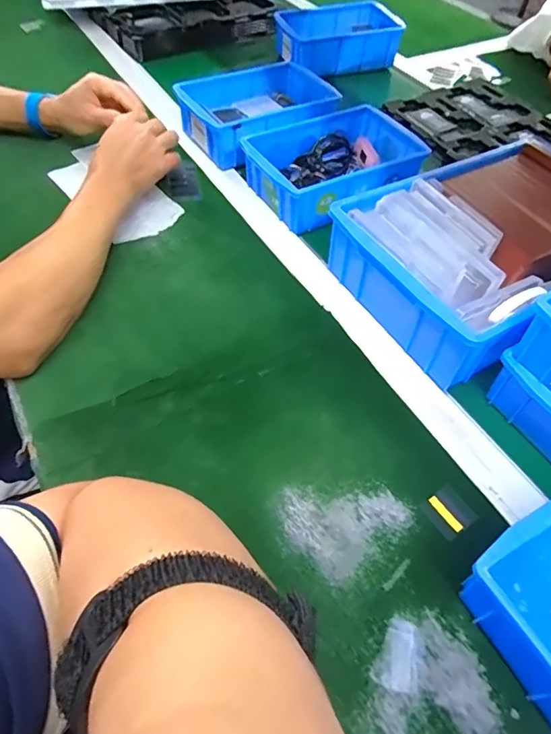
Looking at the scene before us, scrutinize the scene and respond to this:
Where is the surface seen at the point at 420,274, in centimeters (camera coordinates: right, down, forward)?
(13.5, -8.6, 44.4)

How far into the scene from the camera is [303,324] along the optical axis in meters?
0.482

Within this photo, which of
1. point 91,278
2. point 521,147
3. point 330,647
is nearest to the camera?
point 330,647

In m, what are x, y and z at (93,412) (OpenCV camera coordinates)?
(-0.154, 0.039, 0.404)

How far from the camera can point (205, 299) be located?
0.488 m

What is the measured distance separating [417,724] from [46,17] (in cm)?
124.3

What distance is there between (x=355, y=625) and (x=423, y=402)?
7.54 inches

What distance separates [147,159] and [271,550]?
17.67 inches

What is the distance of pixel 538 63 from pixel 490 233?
0.697 metres

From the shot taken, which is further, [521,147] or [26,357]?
[521,147]

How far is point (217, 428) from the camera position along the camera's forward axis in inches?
15.81

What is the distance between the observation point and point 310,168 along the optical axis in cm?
61.7

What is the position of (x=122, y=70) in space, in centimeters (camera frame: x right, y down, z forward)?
(-33.1, -64.1, 103.0)

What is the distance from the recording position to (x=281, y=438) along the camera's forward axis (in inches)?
15.69

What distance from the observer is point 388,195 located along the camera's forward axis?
0.481m

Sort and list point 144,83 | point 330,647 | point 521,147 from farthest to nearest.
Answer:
point 144,83, point 521,147, point 330,647

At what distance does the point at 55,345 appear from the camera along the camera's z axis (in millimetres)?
440

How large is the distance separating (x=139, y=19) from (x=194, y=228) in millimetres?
638

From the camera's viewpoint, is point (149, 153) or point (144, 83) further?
point (144, 83)

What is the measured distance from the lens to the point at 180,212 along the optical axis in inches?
23.22

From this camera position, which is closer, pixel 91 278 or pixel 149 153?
pixel 91 278

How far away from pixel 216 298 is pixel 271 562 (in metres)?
0.265

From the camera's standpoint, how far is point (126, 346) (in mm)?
439
